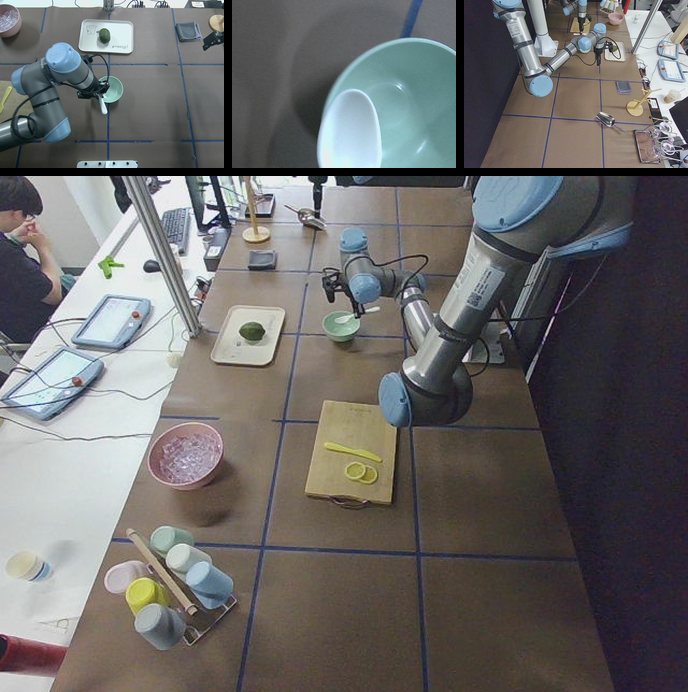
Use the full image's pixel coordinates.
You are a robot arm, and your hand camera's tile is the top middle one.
Operator: Along the viewing direction, how far away is the spot at pixel (338, 130)?
Robot: 0.166 metres
Operator: What is the Euclidean distance between the spot at pixel (327, 124) and the bowl at (431, 120)?
Robot: 0.146 metres
Operator: How far does the camera sit from the bowl at (431, 120)?
Robot: 0.282 metres
Operator: Determine whether the spot at pixel (392, 61) is located at a distance greater than 0.2 metres from the camera. Yes or no?
Robot: Yes
Operator: Checking: how far is the spot at pixel (327, 124) from my camera right now?
Robot: 0.166 metres
Operator: Please tell me the depth of the spot at pixel (274, 164) as seen from the camera.
Robot: 0.270 metres
Operator: Could you estimate how far the spot at pixel (285, 167) is from the camera?
Robot: 0.273 metres
